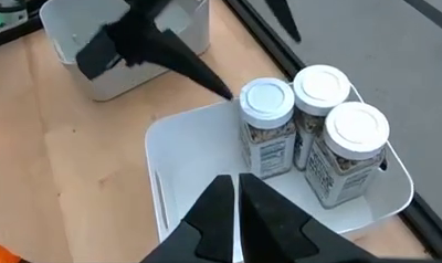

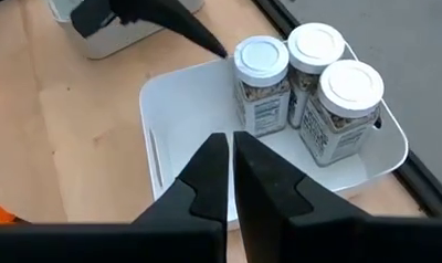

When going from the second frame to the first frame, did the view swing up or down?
Up.
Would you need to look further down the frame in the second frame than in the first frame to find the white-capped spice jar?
No.
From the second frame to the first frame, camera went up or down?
Up.
